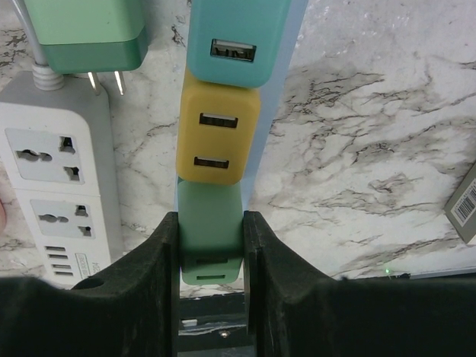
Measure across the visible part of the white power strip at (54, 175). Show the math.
True span ≈ 5.8 cm
Edge pixels: (15, 191), (114, 153)
Apparent span = √((114 - 15)² + (191 - 153)²) = 106 px
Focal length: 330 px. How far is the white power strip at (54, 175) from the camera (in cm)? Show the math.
Distance = focal length × true span / apparent span = 330 × 5.8 / 106 = 18.1 cm
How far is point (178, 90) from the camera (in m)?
0.179
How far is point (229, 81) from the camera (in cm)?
9.9
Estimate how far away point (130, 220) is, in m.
0.250
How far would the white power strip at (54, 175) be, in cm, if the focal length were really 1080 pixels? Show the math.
Distance = focal length × true span / apparent span = 1080 × 5.8 / 106 = 59.1 cm
